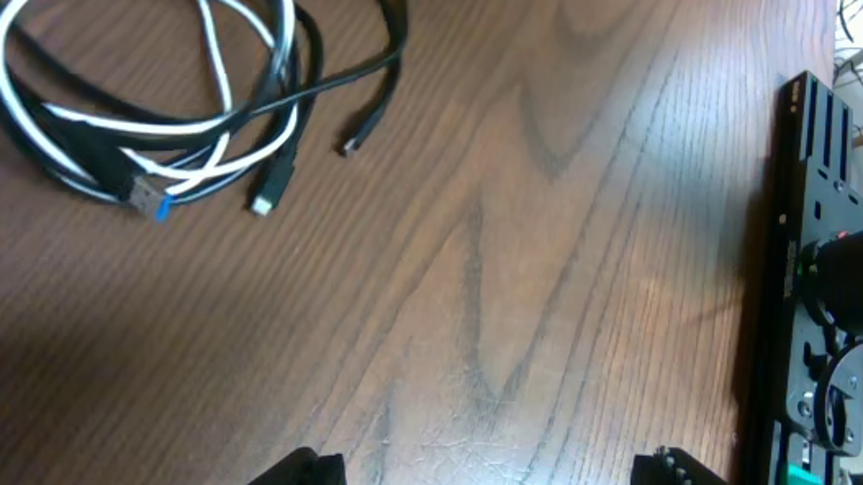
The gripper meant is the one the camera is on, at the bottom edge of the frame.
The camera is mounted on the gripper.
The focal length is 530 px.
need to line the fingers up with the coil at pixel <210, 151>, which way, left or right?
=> Left
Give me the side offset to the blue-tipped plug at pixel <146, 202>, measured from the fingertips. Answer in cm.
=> Left by 12.8cm
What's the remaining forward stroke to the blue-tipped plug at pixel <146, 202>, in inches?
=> 4.7in
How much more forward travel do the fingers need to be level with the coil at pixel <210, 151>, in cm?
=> 14.6cm
